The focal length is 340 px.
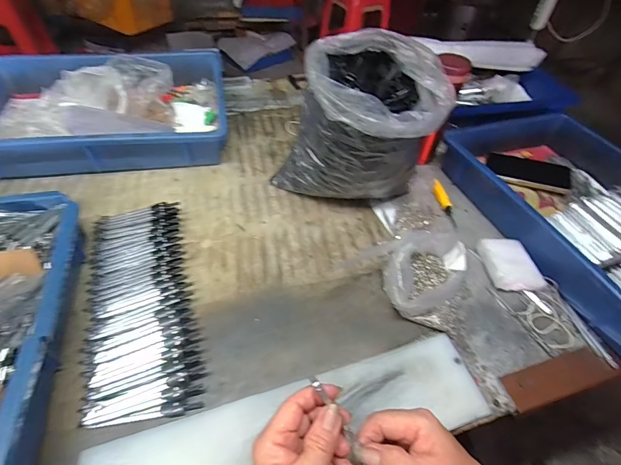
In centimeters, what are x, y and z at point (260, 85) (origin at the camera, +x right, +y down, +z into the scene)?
(-11.7, -34.4, 78.3)

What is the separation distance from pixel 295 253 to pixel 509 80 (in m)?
0.644

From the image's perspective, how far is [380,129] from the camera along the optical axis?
1.306ft

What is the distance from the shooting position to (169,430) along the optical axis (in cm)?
32.5

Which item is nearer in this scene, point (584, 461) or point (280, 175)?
point (280, 175)

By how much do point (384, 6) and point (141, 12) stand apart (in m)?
1.235

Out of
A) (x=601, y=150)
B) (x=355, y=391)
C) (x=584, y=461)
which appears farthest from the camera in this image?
(x=584, y=461)

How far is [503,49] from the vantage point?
2.469 feet

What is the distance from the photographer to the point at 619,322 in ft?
1.279

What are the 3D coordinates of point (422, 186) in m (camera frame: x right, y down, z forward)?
(0.162, -0.066, 0.484)

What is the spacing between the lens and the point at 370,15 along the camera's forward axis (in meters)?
1.793

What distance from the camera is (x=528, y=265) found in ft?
1.501

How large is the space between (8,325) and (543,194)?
768mm

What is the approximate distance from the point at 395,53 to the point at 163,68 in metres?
0.426

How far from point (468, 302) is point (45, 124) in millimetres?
670

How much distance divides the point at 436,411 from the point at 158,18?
2.132 m

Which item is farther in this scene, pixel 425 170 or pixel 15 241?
pixel 425 170

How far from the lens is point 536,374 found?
39.3cm

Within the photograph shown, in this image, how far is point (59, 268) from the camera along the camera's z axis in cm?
37.0

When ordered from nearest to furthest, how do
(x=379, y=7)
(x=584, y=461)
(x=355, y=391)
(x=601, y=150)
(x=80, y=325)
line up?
(x=355, y=391) < (x=80, y=325) < (x=601, y=150) < (x=584, y=461) < (x=379, y=7)

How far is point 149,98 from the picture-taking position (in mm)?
623

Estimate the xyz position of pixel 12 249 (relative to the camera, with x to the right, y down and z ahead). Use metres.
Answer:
(-0.329, 0.019, 0.370)
